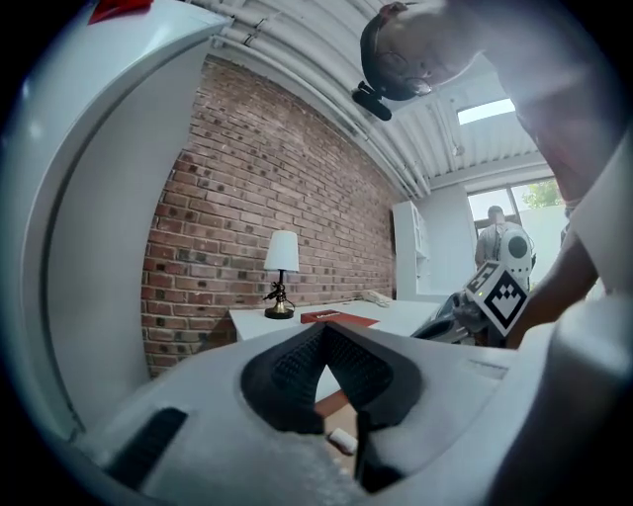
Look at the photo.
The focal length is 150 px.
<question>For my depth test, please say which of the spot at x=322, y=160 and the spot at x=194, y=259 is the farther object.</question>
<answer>The spot at x=322, y=160</answer>
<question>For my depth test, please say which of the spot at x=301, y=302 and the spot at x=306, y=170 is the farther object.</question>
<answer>The spot at x=306, y=170</answer>
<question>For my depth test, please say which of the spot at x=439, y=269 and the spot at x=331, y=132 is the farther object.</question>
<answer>The spot at x=439, y=269</answer>
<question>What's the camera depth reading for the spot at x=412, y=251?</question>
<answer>Approximately 160 centimetres</answer>
